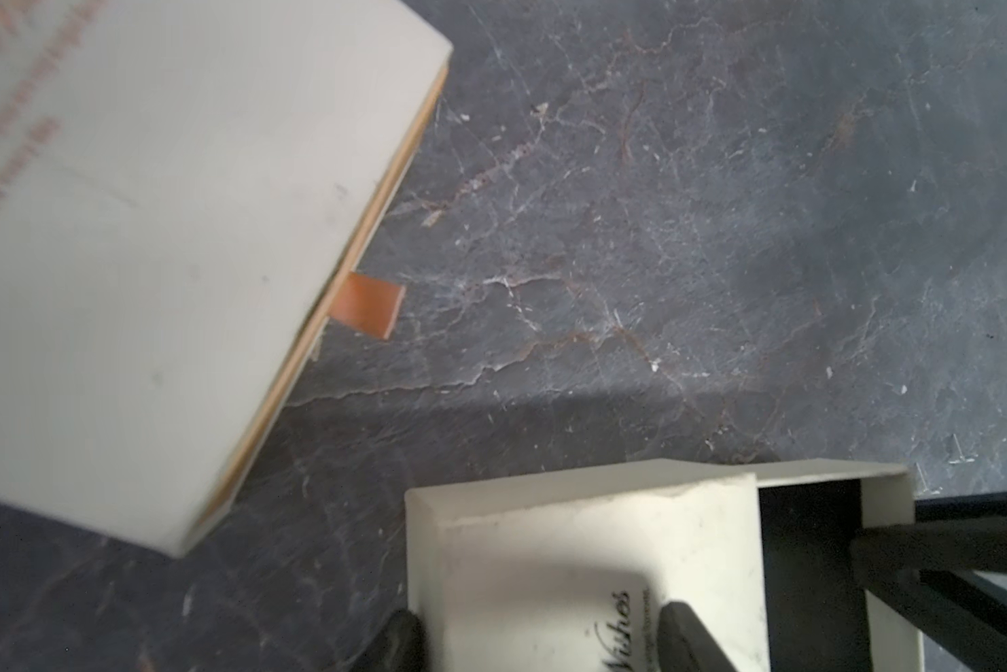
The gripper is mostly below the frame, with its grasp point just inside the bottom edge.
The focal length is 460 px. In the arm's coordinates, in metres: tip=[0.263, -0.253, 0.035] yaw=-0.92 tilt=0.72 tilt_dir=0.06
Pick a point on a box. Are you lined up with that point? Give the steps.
Box: at (147, 149)
Spot straight below the gripper: (536, 635)
Offset right in the image ≈ -0.066 m
Offset up in the image ≈ 0.078 m
Image right, in the arm's axes = (cos(yaw), sin(yaw)) = (cos(-0.92), sin(-0.92)) = (0.606, -0.796)
Image up, in the arm's axes = (-sin(yaw), cos(yaw)) = (0.796, 0.606)
Move = offset right × image right + offset up × image up = -0.066 × (0.606, -0.796) + 0.078 × (0.796, 0.606) = (0.022, 0.100) m
New position = tip + move = (0.263, -0.253) + (0.022, 0.100) = (0.285, -0.153) m
Length of the move = √(0.022² + 0.100²) = 0.102 m
Lined up (within 0.02 m)? 0.102 ≥ 0.02, so no
